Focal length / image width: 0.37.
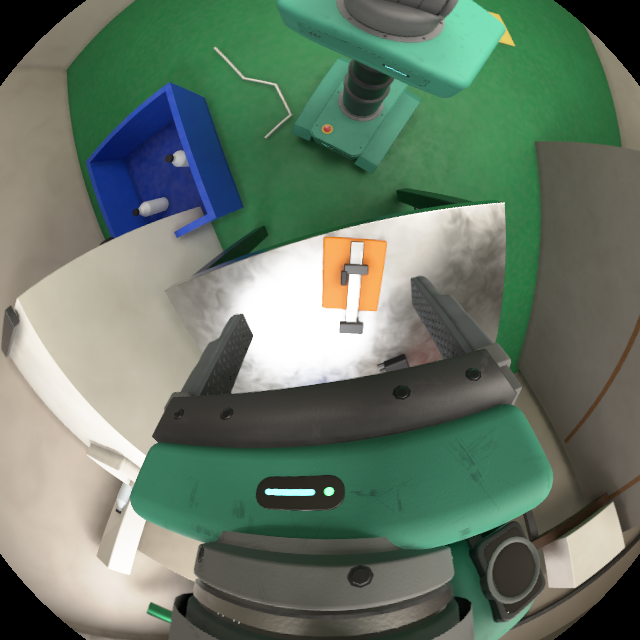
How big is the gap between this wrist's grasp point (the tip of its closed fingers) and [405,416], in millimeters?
107

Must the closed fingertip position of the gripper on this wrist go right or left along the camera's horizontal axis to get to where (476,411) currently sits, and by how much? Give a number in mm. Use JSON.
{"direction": "right", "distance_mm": 33}

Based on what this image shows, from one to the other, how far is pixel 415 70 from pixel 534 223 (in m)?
1.622

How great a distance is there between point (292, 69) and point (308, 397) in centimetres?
154.1

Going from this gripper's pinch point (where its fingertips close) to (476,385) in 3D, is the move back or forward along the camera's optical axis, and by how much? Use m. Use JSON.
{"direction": "back", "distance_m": 0.102}

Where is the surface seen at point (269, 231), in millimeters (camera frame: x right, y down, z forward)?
(-296, -519, 1316)

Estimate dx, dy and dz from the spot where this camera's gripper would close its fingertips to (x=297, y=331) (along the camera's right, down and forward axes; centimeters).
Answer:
(-6.5, 3.8, 48.9)

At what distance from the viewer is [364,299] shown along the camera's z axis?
56.3 centimetres

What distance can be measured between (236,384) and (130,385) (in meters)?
0.388

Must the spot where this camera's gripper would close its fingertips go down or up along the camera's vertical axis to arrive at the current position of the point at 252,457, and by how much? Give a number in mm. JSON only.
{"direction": "down", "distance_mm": 41}

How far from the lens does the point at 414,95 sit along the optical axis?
29.46 inches

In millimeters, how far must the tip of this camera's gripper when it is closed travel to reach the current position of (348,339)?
503

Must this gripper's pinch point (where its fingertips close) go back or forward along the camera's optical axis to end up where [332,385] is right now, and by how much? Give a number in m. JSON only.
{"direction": "back", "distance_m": 0.087}

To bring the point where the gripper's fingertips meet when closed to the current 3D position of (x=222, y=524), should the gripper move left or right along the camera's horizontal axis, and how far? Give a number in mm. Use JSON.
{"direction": "left", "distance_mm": 25}

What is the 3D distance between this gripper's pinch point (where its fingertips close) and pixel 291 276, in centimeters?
41.9

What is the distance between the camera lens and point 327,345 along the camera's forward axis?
662 mm

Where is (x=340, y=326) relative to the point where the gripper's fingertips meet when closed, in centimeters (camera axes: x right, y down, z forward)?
(4.6, 2.3, 43.1)

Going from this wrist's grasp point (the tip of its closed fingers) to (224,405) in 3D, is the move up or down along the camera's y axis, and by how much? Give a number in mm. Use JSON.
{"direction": "down", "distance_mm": 34}

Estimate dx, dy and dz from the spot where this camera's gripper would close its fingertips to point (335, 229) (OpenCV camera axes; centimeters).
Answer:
(3.0, -19.2, 34.9)

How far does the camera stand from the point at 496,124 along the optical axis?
0.796 meters
